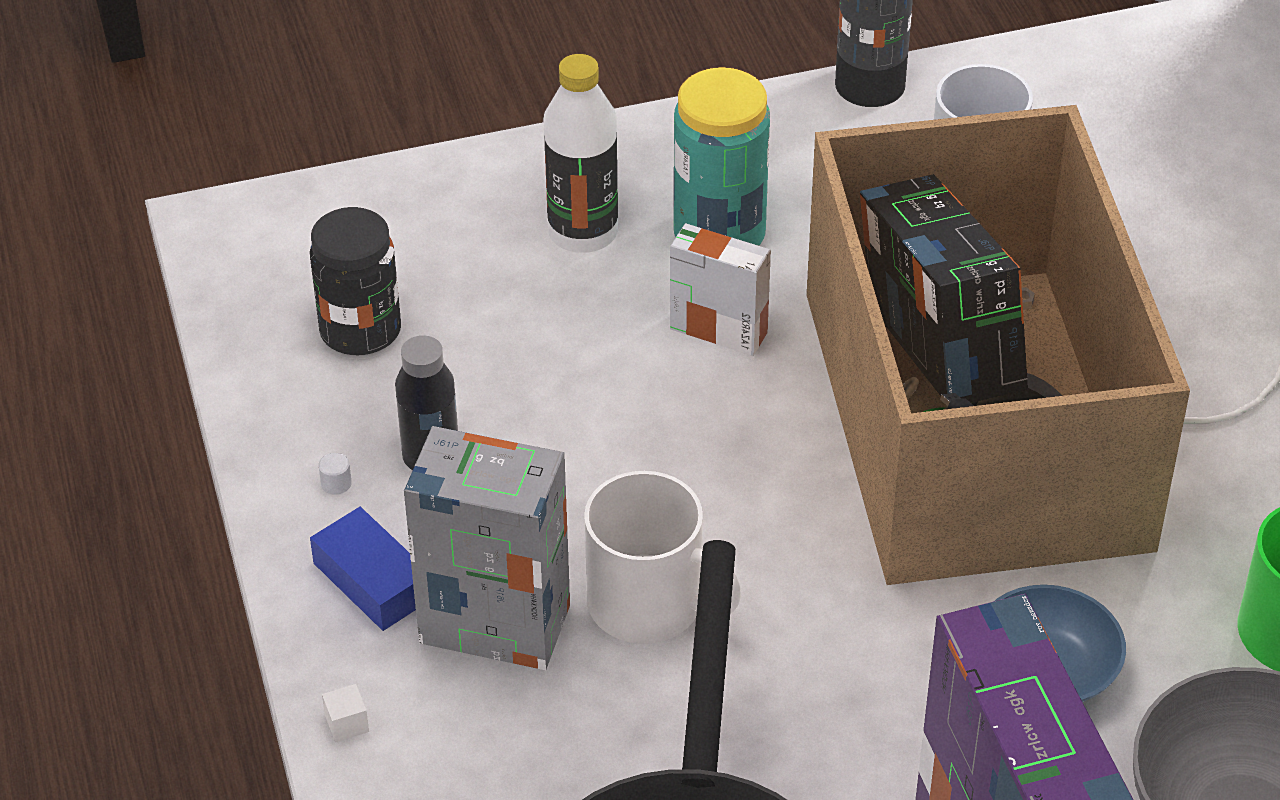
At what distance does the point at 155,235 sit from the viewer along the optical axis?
224.3cm

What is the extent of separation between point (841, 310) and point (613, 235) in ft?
0.862

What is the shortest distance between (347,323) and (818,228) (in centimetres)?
36.5

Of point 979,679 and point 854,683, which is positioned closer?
point 979,679

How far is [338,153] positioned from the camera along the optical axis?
3693 mm

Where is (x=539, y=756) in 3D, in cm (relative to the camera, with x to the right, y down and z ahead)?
(-6.8, 24.2, 188.5)

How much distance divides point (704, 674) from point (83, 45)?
232.9cm

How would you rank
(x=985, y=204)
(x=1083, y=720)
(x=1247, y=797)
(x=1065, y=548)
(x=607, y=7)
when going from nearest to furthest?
1. (x=1083, y=720)
2. (x=1247, y=797)
3. (x=1065, y=548)
4. (x=985, y=204)
5. (x=607, y=7)

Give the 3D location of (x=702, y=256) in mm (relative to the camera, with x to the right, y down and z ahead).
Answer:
(47, -108, 2092)

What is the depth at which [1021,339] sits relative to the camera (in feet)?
6.419

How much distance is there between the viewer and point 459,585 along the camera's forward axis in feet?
6.205

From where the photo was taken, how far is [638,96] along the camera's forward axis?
3.770 m

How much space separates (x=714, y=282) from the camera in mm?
2106

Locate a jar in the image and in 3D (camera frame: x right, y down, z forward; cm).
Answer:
(722, 154), at (6.3, -18.8, 212.8)

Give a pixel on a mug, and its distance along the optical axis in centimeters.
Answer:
[650, 582], 190.3 centimeters

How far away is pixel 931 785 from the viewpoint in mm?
1695

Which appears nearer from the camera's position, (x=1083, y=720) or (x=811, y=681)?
(x=1083, y=720)

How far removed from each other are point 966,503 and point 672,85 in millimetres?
1927

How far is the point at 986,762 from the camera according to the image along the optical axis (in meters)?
1.573
